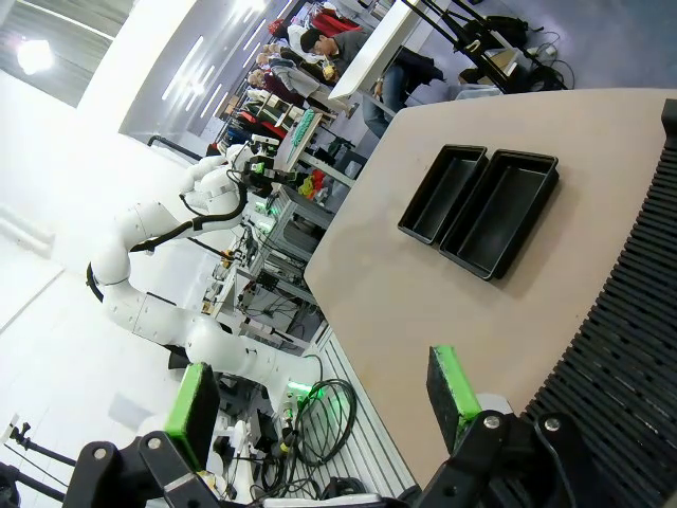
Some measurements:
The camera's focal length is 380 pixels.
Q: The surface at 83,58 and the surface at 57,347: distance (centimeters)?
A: Approximately 324 centimetres.
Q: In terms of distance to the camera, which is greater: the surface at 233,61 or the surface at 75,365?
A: My answer is the surface at 233,61.
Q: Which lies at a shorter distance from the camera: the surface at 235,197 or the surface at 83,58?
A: the surface at 235,197
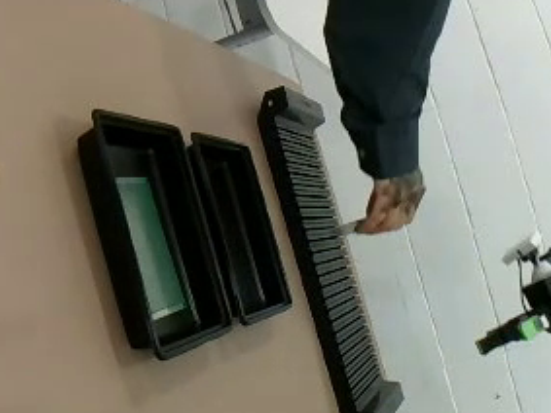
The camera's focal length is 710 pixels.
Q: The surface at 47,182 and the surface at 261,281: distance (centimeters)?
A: Approximately 32 centimetres.
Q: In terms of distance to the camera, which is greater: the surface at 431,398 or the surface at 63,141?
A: My answer is the surface at 431,398.
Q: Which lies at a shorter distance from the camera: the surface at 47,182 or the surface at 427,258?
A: the surface at 47,182
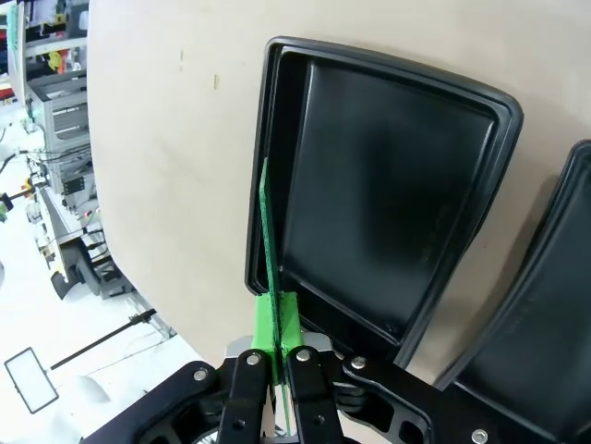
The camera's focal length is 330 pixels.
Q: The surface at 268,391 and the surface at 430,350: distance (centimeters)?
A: Approximately 16 centimetres.
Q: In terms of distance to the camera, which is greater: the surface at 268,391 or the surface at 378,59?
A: My answer is the surface at 378,59.
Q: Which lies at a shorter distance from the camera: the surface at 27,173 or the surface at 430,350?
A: the surface at 430,350
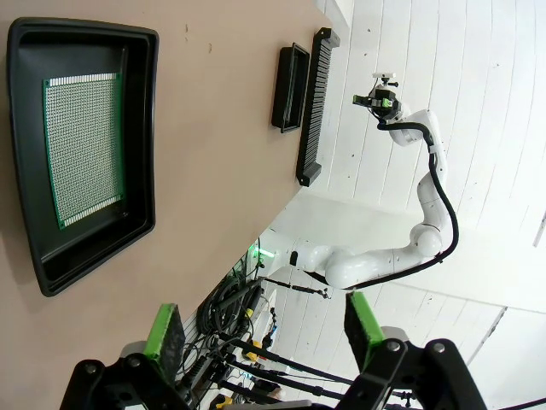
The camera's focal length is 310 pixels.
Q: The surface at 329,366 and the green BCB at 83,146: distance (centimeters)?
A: Approximately 302 centimetres.
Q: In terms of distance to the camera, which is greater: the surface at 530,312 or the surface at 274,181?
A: My answer is the surface at 530,312.
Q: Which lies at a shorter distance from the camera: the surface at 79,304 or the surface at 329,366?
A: the surface at 79,304
